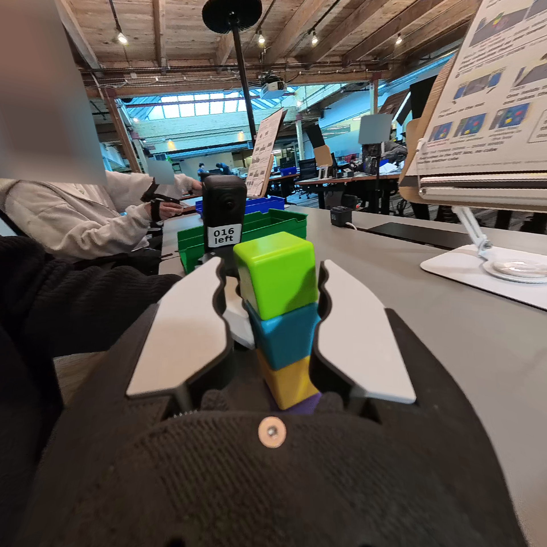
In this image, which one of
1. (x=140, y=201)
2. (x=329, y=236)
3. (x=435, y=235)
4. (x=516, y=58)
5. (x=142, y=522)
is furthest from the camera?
(x=140, y=201)

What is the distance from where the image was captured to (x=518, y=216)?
2.378 meters

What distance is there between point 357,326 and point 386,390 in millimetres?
24

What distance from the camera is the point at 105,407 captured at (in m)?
0.058

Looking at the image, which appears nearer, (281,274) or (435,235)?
(281,274)

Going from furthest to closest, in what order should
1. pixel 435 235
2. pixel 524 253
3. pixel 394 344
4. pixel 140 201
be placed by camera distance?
pixel 140 201 > pixel 435 235 > pixel 524 253 > pixel 394 344

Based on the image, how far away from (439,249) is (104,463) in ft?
1.939

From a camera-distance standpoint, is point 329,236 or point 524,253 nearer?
point 524,253

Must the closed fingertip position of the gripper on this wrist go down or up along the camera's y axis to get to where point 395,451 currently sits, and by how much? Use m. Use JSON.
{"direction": "down", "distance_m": 0.044}

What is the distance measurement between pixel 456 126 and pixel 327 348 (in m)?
0.428

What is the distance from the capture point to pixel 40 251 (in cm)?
32.4

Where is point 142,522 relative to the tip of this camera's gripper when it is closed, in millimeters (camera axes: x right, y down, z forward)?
(-22, 49, -107)

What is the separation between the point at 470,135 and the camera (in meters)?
0.313

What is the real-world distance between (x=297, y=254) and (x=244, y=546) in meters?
0.114

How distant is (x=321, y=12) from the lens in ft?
13.781

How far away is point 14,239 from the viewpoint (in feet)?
0.984

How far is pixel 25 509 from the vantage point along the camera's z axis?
0.603ft

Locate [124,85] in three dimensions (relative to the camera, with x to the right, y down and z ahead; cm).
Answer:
(-312.3, -394.1, 480.6)

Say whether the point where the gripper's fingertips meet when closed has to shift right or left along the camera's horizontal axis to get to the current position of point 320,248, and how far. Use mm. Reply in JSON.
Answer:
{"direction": "right", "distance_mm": 126}

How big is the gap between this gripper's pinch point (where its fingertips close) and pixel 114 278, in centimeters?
28.8

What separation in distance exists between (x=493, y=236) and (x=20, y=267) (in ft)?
2.732

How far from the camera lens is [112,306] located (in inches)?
12.48

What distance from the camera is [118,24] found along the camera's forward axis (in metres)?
3.632

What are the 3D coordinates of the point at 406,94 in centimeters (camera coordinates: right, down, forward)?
(101.8, -136.7, 175.5)

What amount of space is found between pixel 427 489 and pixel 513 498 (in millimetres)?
187

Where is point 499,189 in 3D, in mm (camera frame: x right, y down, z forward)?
(269, -100, 273)

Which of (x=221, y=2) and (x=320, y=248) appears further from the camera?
(x=221, y=2)
